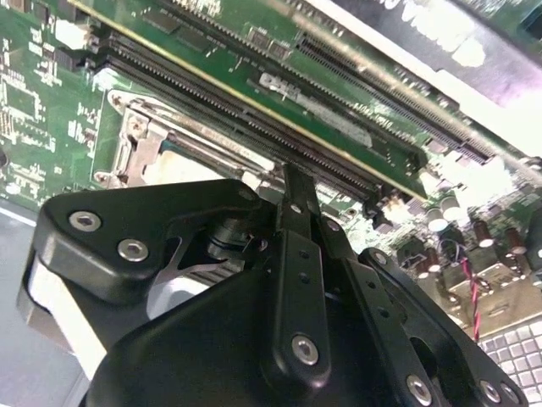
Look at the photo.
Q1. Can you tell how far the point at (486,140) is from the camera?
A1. Close to 63 millimeters.

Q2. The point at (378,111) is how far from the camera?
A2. Looks like 138 millimeters.

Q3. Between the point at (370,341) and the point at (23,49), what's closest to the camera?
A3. Looks like the point at (370,341).

